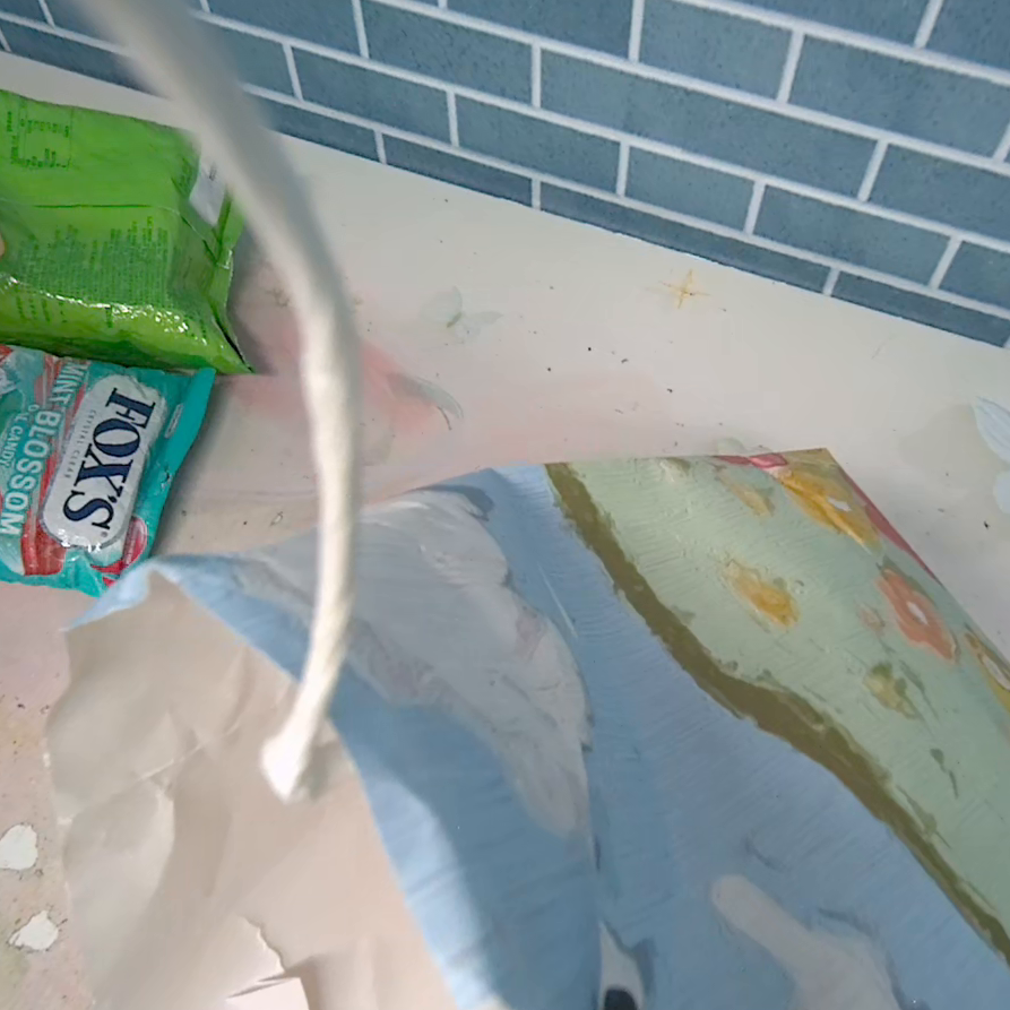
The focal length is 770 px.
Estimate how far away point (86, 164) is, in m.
0.400
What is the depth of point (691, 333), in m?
0.484
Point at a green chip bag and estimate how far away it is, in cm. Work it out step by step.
Location: (1, 216)
Edges: (6, 340), (60, 105)
Size in pixels = sqrt((60 - 6)**2 + (340 - 105)**2) = 241 px
Actual size ~ 12.8 cm
Depth = focal length * actual size / size in pixels = 770 * 12.8 / 241 = 40.9 cm
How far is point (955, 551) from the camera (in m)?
0.418
